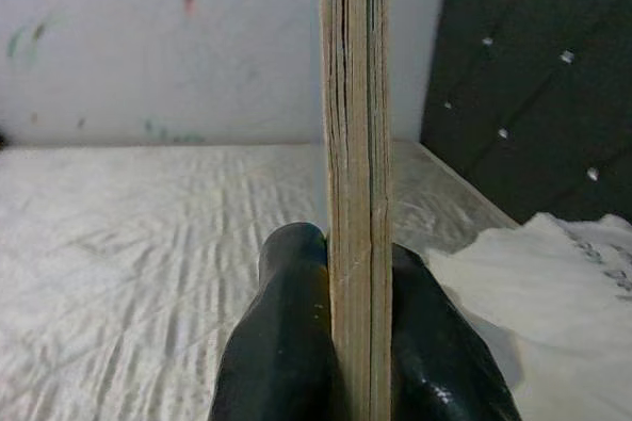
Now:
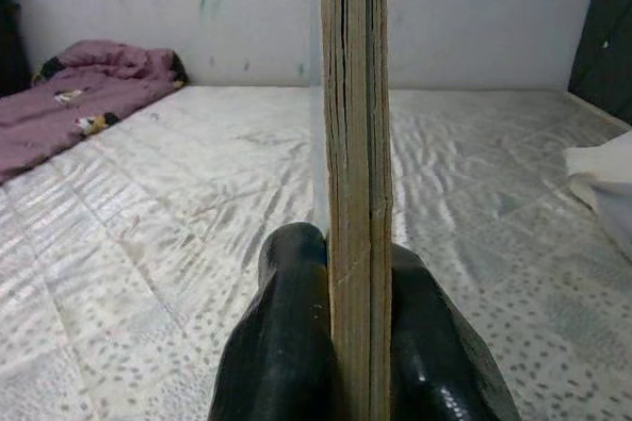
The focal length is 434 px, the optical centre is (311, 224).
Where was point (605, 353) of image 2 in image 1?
out of view
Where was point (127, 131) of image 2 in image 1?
out of view
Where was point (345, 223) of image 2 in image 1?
moved
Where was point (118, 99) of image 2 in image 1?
out of view
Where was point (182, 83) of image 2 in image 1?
out of view
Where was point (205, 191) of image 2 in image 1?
[17, 355]
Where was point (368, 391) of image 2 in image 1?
moved
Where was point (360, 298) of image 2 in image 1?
moved
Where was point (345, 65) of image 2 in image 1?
moved
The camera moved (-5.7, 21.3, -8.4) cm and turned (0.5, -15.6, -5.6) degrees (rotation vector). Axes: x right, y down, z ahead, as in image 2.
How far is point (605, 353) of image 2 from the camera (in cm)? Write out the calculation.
Match in image 1: out of view, so can't triangulate
Depth ≈ 42.8 cm
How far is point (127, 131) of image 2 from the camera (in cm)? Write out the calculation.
Match in image 1: out of view, so can't triangulate
Depth ≈ 107.7 cm
